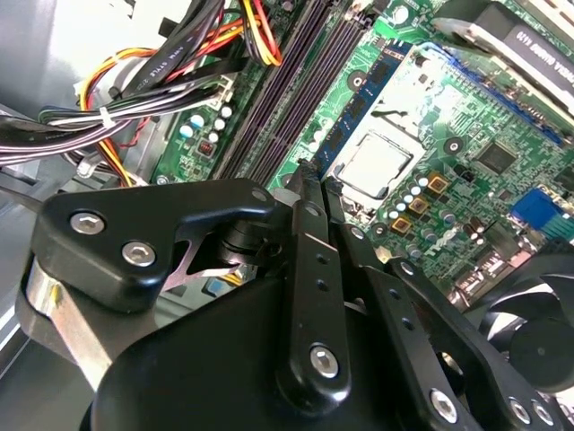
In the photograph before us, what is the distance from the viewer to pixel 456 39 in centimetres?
15.9

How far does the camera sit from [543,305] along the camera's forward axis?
196 millimetres

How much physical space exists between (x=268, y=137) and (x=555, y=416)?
0.18 metres

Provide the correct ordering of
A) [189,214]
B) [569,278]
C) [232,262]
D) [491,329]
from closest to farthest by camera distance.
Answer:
1. [189,214]
2. [232,262]
3. [569,278]
4. [491,329]

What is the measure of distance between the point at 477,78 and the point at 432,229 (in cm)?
10.7

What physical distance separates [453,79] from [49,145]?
0.21 metres

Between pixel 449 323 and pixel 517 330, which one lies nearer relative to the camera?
pixel 449 323

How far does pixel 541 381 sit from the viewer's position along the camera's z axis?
17.3 cm

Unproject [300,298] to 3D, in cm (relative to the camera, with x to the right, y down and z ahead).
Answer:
(0.3, 1.8, 7.5)

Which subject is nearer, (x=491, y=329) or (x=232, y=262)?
(x=232, y=262)

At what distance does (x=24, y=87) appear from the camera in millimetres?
223

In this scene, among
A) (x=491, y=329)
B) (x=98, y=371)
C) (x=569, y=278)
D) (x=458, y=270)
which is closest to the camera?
(x=98, y=371)

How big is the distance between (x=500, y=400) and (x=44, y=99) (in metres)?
0.28

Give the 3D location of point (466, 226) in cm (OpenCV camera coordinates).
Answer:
(12.8, 0.9, 25.0)

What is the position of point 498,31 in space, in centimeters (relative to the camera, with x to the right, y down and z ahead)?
(7.6, -6.5, 12.6)

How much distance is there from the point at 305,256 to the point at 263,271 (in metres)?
0.02

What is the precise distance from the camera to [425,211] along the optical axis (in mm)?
245

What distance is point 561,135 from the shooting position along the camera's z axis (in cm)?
17.1

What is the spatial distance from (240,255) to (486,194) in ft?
0.65

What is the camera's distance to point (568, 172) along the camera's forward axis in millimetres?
225

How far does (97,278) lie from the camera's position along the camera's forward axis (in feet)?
0.22

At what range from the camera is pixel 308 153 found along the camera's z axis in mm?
225

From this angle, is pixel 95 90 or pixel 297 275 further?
pixel 95 90
